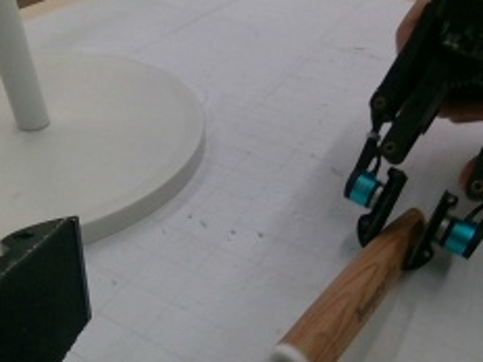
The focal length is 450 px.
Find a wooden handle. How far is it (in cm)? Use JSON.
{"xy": [329, 323], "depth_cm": 16.8}
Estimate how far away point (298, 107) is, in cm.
33.9
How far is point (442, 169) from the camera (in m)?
0.292
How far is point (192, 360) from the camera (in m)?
0.180
